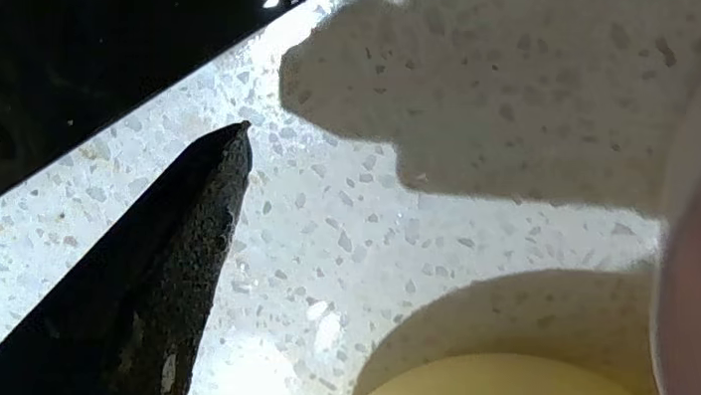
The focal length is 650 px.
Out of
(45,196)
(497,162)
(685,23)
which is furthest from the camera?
(45,196)

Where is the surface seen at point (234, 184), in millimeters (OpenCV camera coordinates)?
(-20, -2, 118)

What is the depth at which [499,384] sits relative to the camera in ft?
0.49

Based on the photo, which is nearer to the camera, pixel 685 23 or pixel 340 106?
pixel 685 23

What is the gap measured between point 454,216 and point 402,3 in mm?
50

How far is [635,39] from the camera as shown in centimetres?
12.1

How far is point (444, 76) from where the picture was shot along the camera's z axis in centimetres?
13.2

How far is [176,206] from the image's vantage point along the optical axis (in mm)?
96

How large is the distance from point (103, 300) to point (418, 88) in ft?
0.26

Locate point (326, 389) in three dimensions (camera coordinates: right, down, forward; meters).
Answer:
(-0.006, 0.054, 0.184)

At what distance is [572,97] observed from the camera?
0.13m

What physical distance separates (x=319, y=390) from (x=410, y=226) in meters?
0.06

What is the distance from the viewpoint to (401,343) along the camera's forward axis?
0.17 meters

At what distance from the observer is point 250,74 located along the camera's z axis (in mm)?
141

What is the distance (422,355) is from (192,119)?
8.3 centimetres

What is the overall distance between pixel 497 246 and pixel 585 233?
20 mm

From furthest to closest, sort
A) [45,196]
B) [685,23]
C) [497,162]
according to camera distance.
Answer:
[45,196], [497,162], [685,23]

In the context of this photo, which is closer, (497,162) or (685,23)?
(685,23)

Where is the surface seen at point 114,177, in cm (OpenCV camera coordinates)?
(-5.6, -0.5, 16.3)

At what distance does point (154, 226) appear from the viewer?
0.09 meters

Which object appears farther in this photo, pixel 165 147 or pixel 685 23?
pixel 165 147

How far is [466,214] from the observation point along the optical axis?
5.82 inches

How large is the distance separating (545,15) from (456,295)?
72 mm
